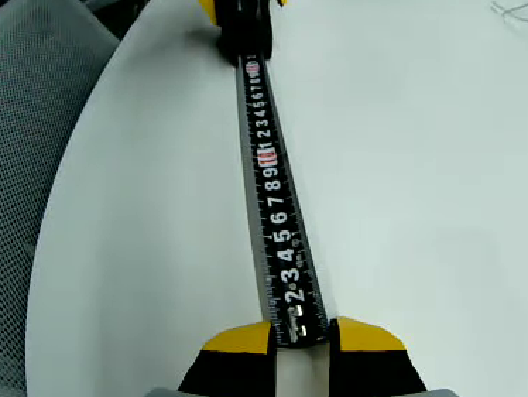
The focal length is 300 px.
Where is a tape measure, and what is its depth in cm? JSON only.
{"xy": [287, 273], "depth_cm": 13.2}
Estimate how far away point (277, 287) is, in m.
0.128
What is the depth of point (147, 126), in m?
0.202
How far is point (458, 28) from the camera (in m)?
0.274
